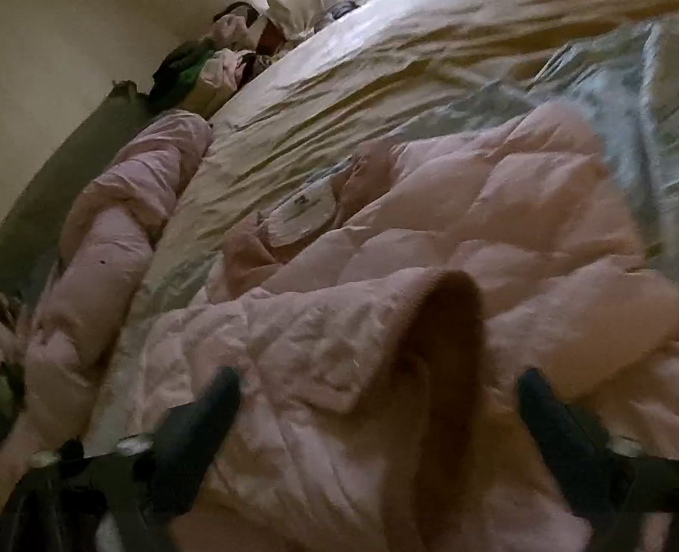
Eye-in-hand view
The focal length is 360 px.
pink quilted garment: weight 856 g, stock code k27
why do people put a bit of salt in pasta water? it seasons the pasta while it cooks.
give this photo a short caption gripper over a pink quilted jacket
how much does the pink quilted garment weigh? the pink quilted garment weighs 856 g.
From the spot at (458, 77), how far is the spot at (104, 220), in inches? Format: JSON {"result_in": 36.0}
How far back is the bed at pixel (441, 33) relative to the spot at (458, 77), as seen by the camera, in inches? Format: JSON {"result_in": 4.2}
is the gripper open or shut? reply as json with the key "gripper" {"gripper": "open"}
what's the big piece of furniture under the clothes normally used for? sleeping on
